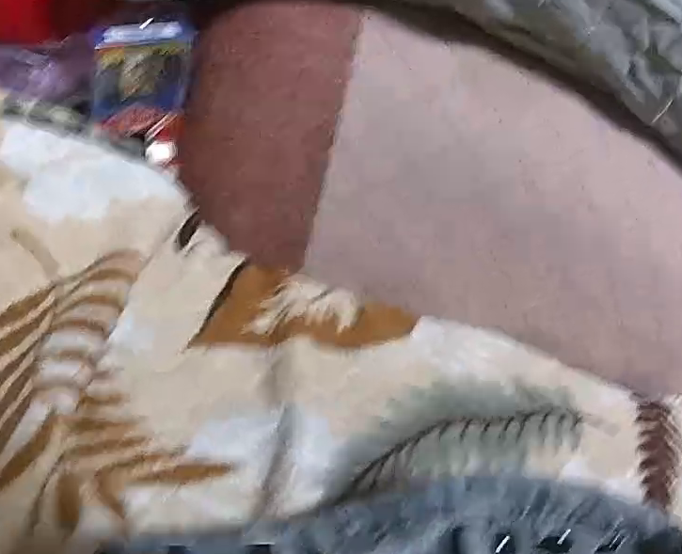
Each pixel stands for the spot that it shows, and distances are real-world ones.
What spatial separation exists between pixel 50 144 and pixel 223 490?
217 millimetres

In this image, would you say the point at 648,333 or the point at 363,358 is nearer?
the point at 363,358

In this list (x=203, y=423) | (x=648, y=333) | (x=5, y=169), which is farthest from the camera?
(x=648, y=333)

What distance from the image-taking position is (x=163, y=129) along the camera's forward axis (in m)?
0.37

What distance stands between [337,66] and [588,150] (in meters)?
0.17

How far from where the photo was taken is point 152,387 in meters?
0.25

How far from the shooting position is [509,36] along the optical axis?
13.10 inches

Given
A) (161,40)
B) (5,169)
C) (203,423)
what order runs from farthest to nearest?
(161,40) → (5,169) → (203,423)

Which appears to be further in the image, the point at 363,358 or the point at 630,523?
the point at 363,358

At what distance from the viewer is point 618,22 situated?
302 mm

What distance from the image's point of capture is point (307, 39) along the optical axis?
1.094 feet

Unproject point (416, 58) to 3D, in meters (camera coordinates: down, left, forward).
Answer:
(-0.134, -0.050, 0.337)

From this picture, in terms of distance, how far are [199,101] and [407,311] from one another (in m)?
0.19

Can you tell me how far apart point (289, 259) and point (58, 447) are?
0.21 metres

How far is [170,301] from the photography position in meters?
0.30

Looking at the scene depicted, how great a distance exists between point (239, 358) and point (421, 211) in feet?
0.51

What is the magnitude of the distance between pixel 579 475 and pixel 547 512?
92mm

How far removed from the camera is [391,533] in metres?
0.19

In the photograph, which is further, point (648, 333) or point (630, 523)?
point (648, 333)

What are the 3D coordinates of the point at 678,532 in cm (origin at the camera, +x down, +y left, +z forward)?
(11.1, -17.8, 23.7)

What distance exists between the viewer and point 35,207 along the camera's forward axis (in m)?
0.28

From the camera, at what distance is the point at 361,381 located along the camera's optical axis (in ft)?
0.96

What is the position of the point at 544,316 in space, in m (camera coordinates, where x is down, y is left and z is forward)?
(0.022, -0.145, 0.397)
